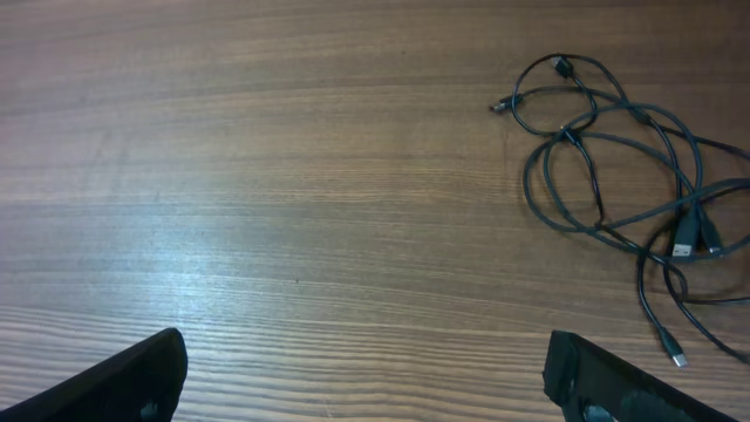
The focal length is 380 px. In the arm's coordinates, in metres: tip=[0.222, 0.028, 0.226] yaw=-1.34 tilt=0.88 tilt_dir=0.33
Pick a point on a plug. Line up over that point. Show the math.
Plug: pixel (504, 104)
Where the gripper would land: (407, 377)
Error right in the image ~ 0.110 m
Error up in the image ~ 0.260 m
Image right, in the arm's axes = (cos(yaw), sin(yaw)) = (cos(-1.34), sin(-1.34)) = (0.229, -0.973)
Image up, in the arm's axes = (-sin(yaw), cos(yaw)) = (0.973, 0.229)
Move = error right * image right + error up * image up = 0.110 * (0.229, -0.973) + 0.260 * (0.973, 0.229) = (0.278, -0.047) m
Goal = tip + move = (0.222, 0.028) + (0.278, -0.047) = (0.500, -0.019) m
Length of the move = sqrt(0.278**2 + (-0.047)**2) = 0.282 m
Lined up before the move (within 0.02 m)? 0.282 >= 0.02, so no
